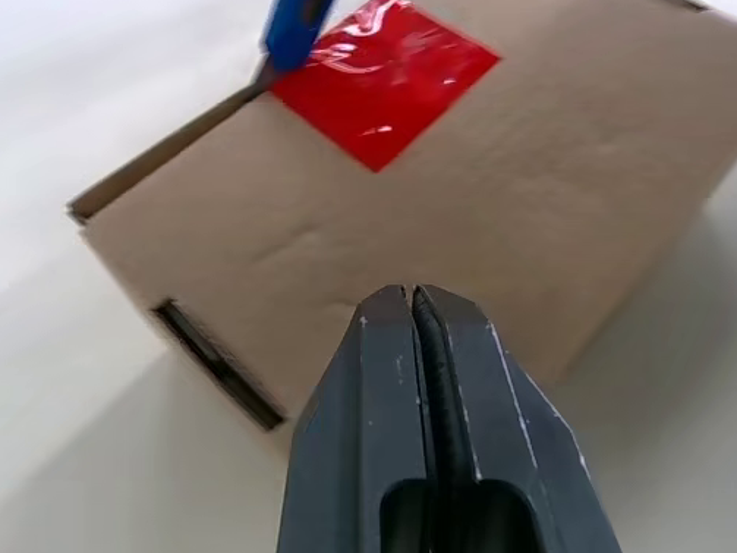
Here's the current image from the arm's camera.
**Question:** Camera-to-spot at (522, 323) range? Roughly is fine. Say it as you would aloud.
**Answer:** Ten centimetres.

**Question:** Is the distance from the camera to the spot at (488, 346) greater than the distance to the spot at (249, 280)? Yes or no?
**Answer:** No.

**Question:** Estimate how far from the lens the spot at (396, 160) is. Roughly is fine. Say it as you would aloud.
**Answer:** Twelve centimetres.

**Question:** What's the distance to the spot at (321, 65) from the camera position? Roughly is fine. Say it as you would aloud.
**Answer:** Fourteen centimetres.

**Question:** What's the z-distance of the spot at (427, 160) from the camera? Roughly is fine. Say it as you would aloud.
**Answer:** Twelve centimetres.

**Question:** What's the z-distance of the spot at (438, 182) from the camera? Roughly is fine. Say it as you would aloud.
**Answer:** Twelve centimetres.

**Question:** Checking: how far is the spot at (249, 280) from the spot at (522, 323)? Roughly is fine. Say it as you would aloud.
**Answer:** Five centimetres.

